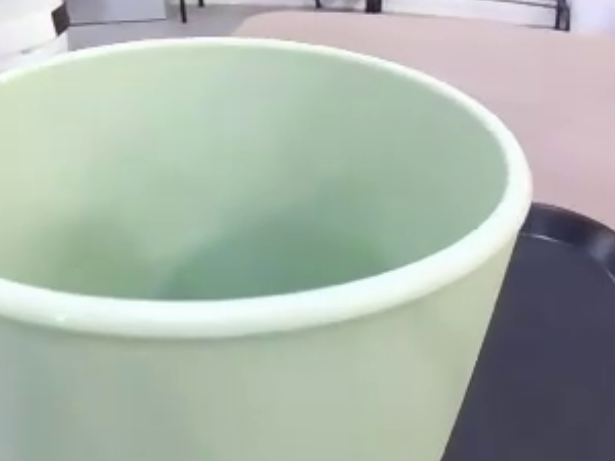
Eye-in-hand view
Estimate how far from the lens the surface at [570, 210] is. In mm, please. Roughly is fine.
Around 374 mm
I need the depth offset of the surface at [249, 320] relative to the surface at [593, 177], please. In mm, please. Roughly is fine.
Around -380 mm
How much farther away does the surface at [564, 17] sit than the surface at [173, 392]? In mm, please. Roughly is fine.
Around 3513 mm
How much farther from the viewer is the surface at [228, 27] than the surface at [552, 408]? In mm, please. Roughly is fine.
Around 3377 mm
